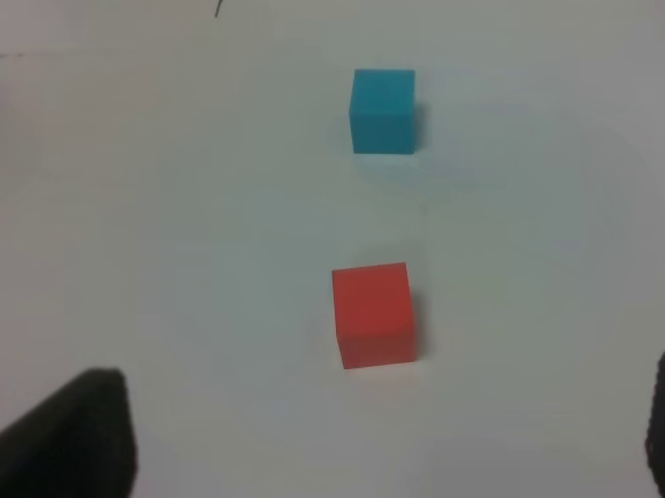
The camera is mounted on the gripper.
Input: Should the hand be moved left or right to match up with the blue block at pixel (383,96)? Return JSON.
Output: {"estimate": "right"}
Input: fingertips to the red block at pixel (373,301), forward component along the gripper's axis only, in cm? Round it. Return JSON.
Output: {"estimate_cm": 22}
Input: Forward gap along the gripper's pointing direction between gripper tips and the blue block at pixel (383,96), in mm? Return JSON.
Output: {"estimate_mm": 348}
